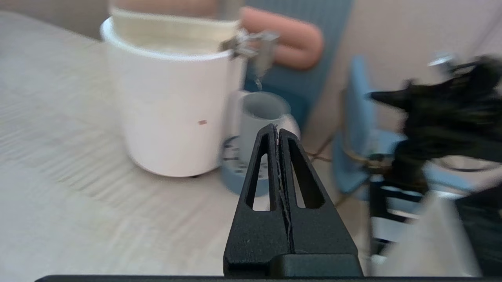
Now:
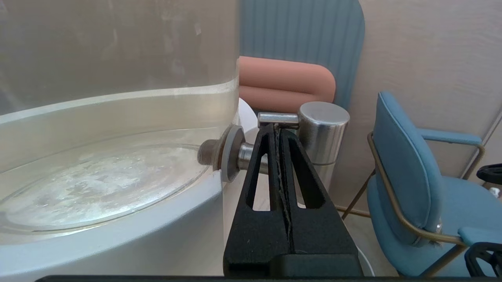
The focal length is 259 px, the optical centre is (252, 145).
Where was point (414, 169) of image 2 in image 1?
[357, 110]
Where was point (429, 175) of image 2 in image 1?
[365, 114]
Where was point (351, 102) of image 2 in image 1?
[332, 61]
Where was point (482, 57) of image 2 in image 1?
[440, 38]
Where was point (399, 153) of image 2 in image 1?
[352, 100]
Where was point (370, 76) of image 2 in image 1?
[352, 41]
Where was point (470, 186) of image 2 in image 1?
hidden
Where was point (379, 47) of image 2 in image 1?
[363, 16]
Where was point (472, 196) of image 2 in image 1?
hidden
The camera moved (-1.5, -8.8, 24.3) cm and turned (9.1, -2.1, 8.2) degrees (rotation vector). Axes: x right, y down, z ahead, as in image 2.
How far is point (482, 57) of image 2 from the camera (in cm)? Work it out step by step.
Match in image 1: (440, 38)
Lens distortion: small
With the camera's turn undone = (440, 38) rotated by (-9.1, 2.1, -8.2) degrees = (429, 56)
Shift in x = 429 - 482 = -53 px
Pixels from centre = 429 - 252 = 177 px
Depth = (focal length * move right - pixels from centre * move ahead) / shift = (259 * (-1.5) - 177 * 24.3) / (-53) = (-388.5 - 4301.1) / (-53) = -4689.6 / (-53) = 88.5 cm
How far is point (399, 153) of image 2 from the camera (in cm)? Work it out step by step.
Match in image 1: (352, 100)
Lens distortion: small
With the camera's turn undone = (352, 100) rotated by (-9.1, 2.1, -8.2) degrees = (356, 127)
Shift in x = 356 - 399 = -43 px
Pixels from centre = 356 - 252 = 104 px
Depth = (focal length * move right - pixels from centre * move ahead) / shift = (259 * (-1.5) - 104 * 24.3) / (-43) = (-388.5 - 2527.2) / (-43) = -2915.7 / (-43) = 67.8 cm
